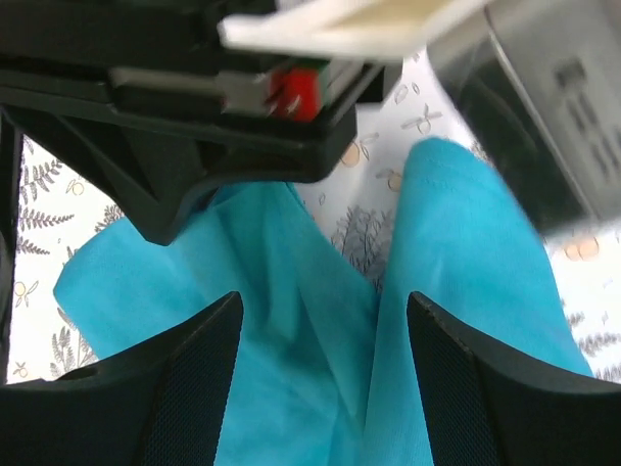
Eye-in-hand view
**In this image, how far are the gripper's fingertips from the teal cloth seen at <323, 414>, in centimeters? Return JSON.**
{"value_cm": 7.1}

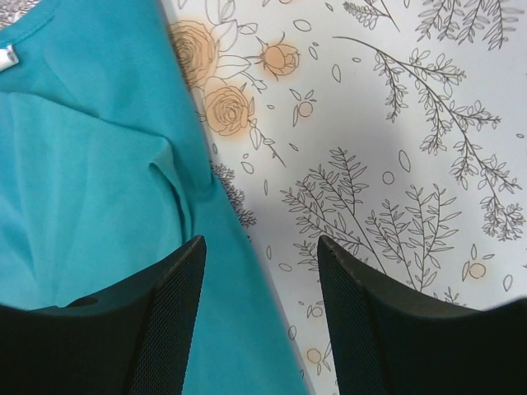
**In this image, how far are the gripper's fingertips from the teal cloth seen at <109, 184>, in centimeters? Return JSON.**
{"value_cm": 9.8}

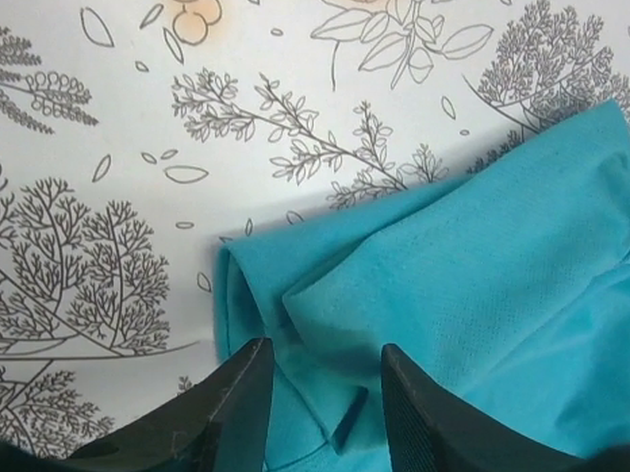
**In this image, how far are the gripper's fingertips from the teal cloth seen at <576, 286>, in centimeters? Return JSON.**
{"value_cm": 10.8}

